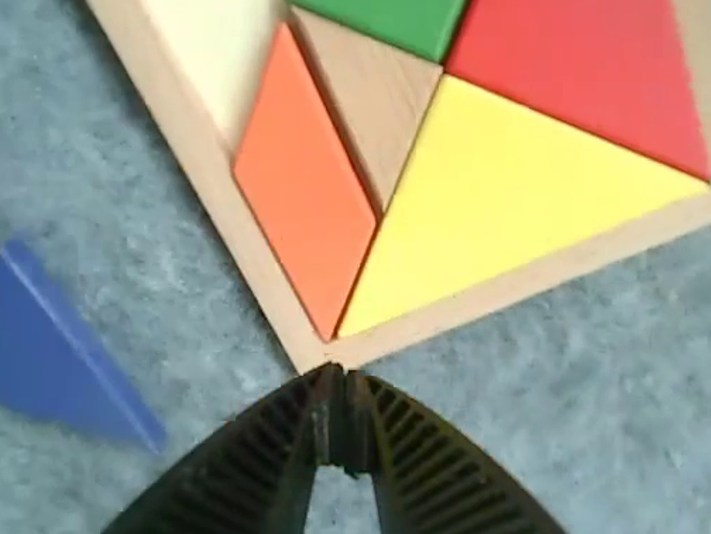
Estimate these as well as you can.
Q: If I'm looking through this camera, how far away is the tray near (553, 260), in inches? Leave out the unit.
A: 6.0
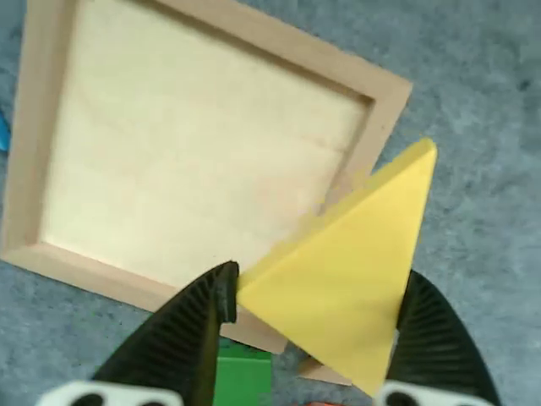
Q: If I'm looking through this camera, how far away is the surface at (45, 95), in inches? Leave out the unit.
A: 5.1
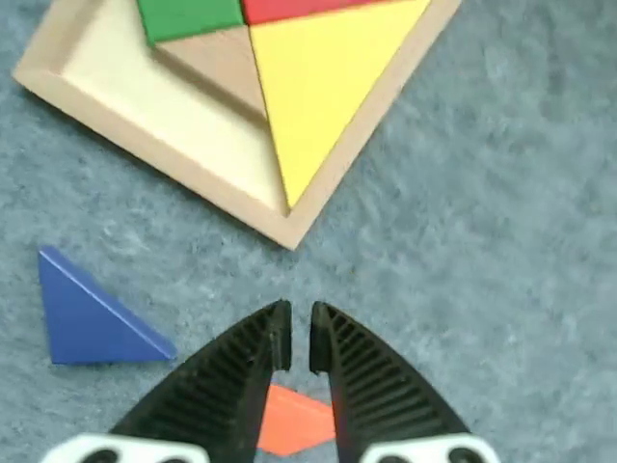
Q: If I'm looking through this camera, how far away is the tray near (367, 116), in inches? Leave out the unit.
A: 6.4
